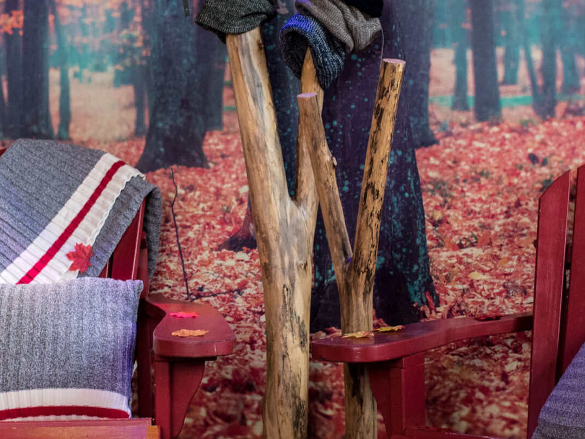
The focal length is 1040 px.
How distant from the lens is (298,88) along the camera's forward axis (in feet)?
10.0

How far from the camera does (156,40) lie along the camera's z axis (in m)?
3.19

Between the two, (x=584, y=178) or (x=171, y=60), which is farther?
(x=171, y=60)

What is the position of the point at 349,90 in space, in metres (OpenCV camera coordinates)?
(0.17, -0.38, 3.03)

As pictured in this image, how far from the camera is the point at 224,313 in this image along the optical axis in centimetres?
319

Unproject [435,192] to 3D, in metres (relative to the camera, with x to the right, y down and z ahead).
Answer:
(0.40, -0.08, 2.95)

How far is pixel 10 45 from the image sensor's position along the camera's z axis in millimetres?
3316

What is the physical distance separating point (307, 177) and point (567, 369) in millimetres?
898

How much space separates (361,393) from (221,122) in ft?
3.15

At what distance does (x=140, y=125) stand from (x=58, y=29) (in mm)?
406

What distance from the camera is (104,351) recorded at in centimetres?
275

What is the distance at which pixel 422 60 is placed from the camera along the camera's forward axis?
293cm

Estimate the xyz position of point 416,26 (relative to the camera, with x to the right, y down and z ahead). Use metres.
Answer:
(0.35, -0.54, 2.93)

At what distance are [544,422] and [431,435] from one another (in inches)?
10.5

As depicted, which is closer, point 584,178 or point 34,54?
point 584,178

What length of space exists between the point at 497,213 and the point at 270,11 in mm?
843

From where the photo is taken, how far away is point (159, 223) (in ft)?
10.2

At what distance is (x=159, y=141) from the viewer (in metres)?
3.22

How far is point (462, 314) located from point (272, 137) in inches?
28.9

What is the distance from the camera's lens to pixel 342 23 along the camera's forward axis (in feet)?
9.23
